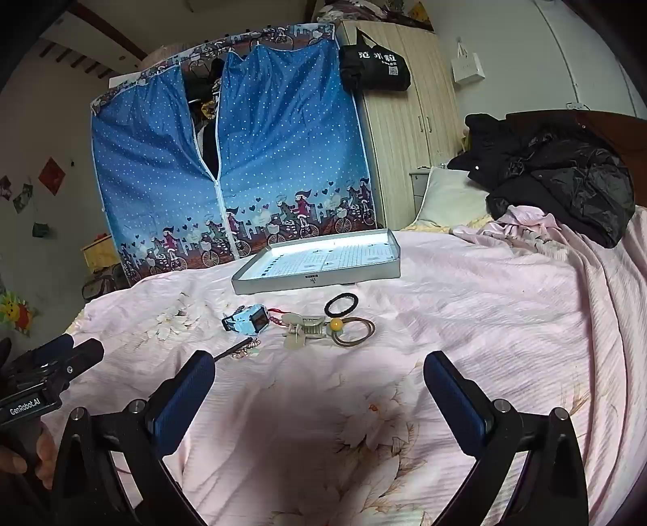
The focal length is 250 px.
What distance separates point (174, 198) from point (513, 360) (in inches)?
54.84

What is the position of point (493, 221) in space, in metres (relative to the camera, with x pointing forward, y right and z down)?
(0.593, 0.518, -0.178)

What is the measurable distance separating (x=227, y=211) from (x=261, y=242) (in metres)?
0.245

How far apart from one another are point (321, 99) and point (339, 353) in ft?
4.098

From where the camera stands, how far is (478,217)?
2.294 ft

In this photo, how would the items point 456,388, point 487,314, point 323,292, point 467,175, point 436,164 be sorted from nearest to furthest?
point 456,388 → point 487,314 → point 323,292 → point 467,175 → point 436,164

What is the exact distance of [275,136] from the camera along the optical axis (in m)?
1.071

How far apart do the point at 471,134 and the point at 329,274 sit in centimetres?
116.4

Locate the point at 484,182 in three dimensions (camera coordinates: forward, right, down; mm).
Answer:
(683, 581, -351)

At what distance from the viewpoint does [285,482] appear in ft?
0.482

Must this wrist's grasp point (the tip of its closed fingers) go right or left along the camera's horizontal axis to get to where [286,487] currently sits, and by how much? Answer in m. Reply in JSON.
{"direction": "left", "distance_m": 0.027}

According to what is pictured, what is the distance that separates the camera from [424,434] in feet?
0.536

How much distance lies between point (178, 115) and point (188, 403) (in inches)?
56.08

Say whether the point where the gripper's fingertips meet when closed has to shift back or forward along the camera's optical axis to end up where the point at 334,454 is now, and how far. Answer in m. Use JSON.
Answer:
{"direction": "forward", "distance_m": 0.034}

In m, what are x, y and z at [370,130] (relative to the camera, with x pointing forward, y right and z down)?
(1.168, 0.278, -0.833)

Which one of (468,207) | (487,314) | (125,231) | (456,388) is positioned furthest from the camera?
(125,231)

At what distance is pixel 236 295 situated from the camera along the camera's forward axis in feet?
1.701

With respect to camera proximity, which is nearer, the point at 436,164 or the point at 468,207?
the point at 468,207

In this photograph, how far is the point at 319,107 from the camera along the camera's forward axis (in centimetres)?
102.9

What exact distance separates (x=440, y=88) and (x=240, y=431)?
6.045ft

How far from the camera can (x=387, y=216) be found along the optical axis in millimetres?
1378

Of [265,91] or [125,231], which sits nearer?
[265,91]

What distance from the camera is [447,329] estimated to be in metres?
0.270

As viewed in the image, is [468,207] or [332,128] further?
[332,128]

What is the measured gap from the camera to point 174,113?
0.909m

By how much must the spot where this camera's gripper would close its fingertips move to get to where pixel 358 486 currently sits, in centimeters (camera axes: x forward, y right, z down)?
(0.5, 2.7, 11.2)

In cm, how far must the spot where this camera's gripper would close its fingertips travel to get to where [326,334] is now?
21.7
